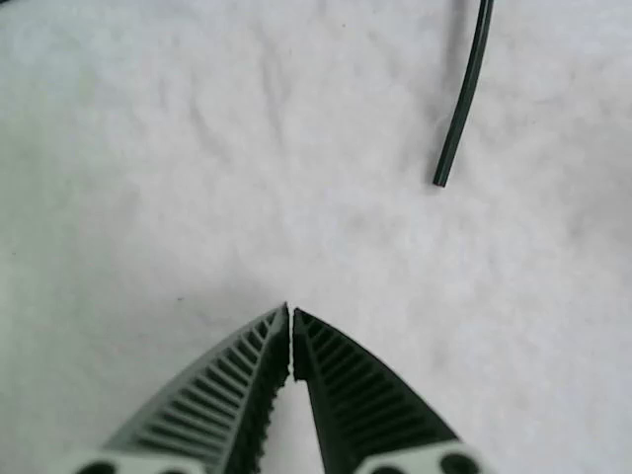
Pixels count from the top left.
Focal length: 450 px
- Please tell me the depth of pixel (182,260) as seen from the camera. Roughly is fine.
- 16 centimetres, roughly.
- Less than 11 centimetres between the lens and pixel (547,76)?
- no
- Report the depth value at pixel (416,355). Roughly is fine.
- Close to 15 centimetres.
